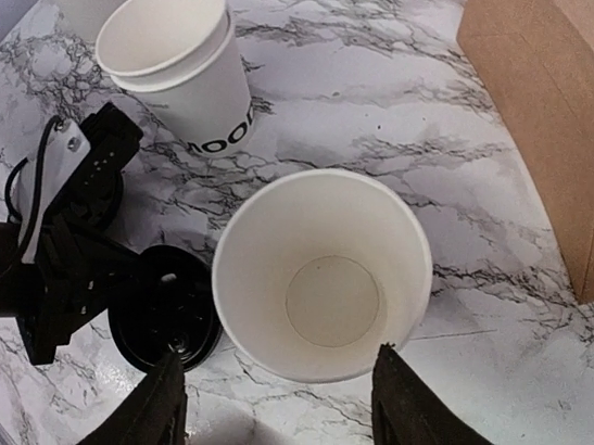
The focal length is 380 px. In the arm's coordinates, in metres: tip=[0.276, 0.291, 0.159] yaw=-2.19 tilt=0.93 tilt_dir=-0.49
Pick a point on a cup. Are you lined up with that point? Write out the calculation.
Cup: pixel (323, 265)
Where the gripper would land if it went straight down: (295, 367)
Gap right in the picture ≈ 0.007 m
Gap up in the picture ≈ 0.065 m
Picture right, in the arm's axes = (cos(yaw), sin(yaw)) = (cos(-2.19), sin(-2.19)) = (-0.580, -0.814)
Picture up, in the arm's axes = (-sin(yaw), cos(yaw)) = (0.814, -0.580)
Move = gap right × picture right + gap up × picture up = 0.007 × (-0.580, -0.814) + 0.065 × (0.814, -0.580) = (0.049, -0.043) m
Goal = tip + move = (0.276, 0.291) + (0.049, -0.043) = (0.325, 0.248) m
Distance to move = √(0.049² + (-0.043)²) = 0.065 m
Lined up (within 0.02 m)? 0.065 ≥ 0.02, so no
